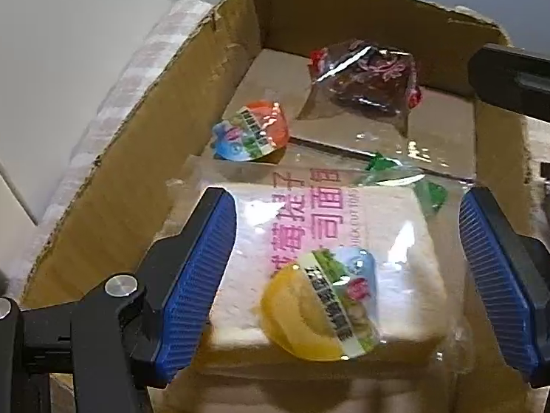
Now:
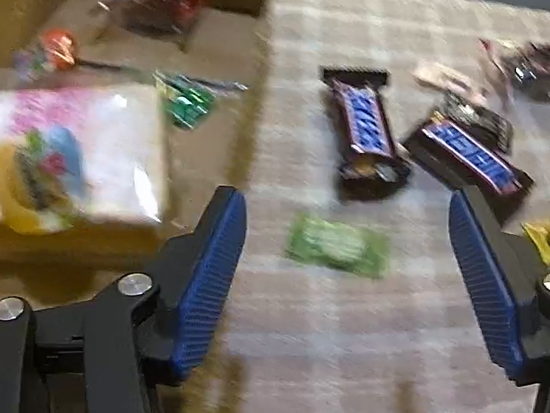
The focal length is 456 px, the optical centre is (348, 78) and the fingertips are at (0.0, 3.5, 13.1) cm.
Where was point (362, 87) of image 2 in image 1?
out of view
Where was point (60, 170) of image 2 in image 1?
[363, 294]
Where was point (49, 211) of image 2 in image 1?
[353, 339]
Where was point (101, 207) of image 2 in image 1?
[392, 328]
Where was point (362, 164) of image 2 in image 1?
out of view
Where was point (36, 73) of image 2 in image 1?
[251, 153]
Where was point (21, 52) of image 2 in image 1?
[224, 123]
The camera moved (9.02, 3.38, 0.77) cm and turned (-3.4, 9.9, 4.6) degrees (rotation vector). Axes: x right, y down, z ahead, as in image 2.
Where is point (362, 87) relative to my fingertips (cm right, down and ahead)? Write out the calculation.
Same point in image 1: out of view, so can't triangulate
Estimated depth ~ 26.4 cm
Right of the camera = (x - centre x) * depth / focal length = (362 - 348) * 26.4 / 456 = 0.8 cm
Down from the camera = (y - centre y) * depth / focal length = (87 - 78) * 26.4 / 456 = 0.5 cm
Offset = (right, down, depth) - fingertips = (0.8, 0.5, 26.4) - (0.0, 3.5, 13.1) = (0.8, -3.0, 13.3) cm
Between the fingers? no
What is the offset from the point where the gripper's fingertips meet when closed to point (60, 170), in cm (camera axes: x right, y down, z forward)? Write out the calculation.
Same point in image 1: (363, 294)
Lens distortion: too large to triangulate
Estimated depth ~ 13.9 cm
Right of the camera ~ -10.4 cm
Down from the camera ~ 3.3 cm
Offset = (right, down, depth) - fingertips = (-10.4, 3.3, 13.9) - (0.0, 3.5, 13.1) = (-10.4, -0.2, 0.8) cm
Between the fingers? no
